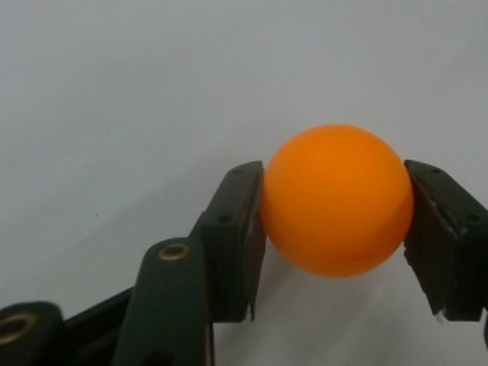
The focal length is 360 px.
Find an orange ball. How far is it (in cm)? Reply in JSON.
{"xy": [338, 201], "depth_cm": 7.5}
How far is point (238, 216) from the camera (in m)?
0.073
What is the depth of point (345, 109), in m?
0.169
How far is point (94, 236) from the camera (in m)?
0.120
